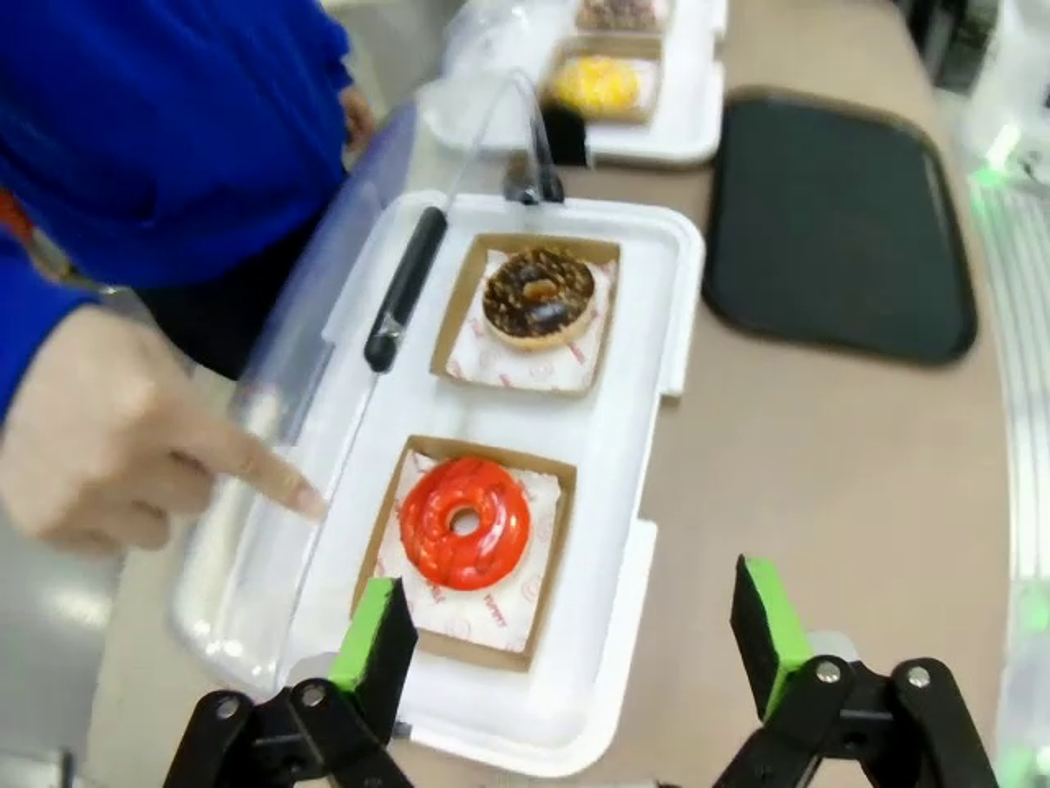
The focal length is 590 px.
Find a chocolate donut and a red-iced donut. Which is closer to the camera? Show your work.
Chocolate donut: pixel (537, 302), depth ~ 46.7 cm
Red-iced donut: pixel (471, 562), depth ~ 38.0 cm
Compare the depths: 38.0 < 46.7
Answer: red-iced donut
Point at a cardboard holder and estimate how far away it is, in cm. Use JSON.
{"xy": [438, 450], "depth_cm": 43.3}
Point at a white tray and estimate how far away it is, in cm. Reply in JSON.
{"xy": [545, 721], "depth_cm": 35.6}
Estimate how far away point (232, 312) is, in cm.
67.9
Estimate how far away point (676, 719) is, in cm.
34.9
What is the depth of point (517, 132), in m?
0.443
